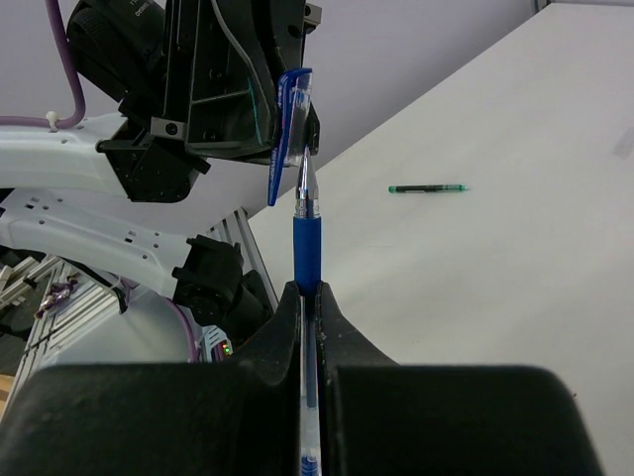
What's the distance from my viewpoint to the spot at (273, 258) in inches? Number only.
24.6
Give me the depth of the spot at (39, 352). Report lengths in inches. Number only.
31.4
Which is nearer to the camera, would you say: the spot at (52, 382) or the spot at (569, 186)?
spot at (52, 382)
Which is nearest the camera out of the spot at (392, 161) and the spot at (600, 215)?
spot at (600, 215)
